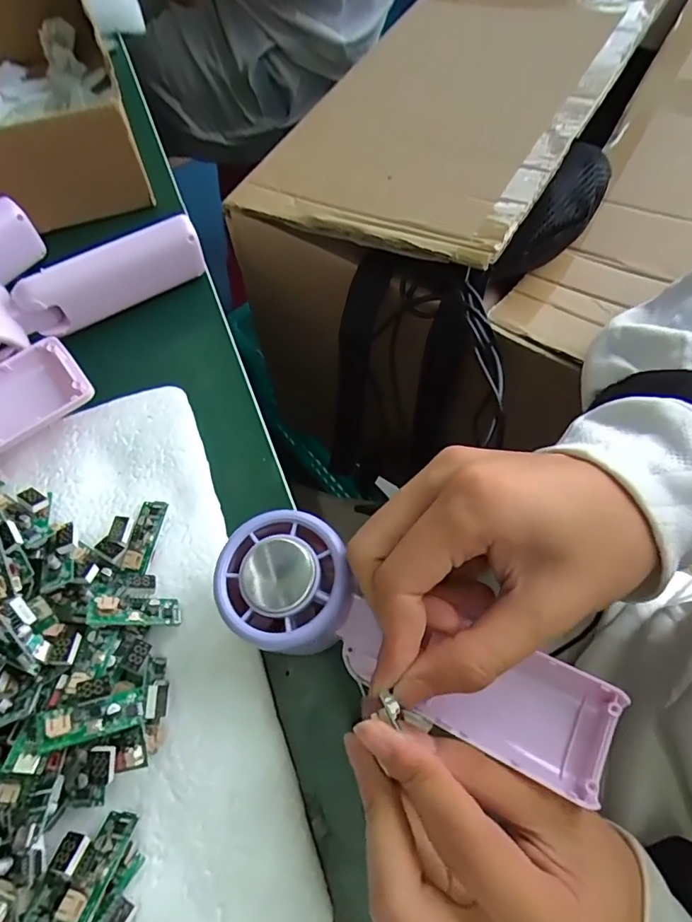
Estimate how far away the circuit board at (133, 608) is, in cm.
23.3
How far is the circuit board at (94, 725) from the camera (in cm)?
20.4
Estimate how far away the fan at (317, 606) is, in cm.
20.7
